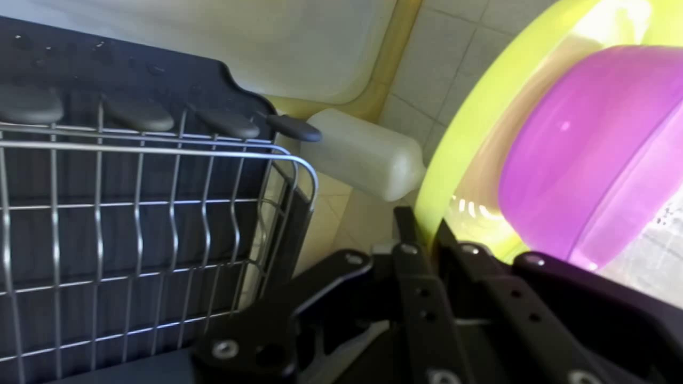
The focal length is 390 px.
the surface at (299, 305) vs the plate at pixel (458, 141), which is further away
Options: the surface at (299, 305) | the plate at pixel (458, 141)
the plate at pixel (458, 141)
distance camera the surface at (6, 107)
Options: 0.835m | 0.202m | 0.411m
0.202m
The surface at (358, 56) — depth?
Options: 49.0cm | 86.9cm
49.0cm
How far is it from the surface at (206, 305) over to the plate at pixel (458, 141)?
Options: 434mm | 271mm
434mm
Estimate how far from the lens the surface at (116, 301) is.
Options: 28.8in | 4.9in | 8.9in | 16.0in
16.0in
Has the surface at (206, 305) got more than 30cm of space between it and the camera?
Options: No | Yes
Yes
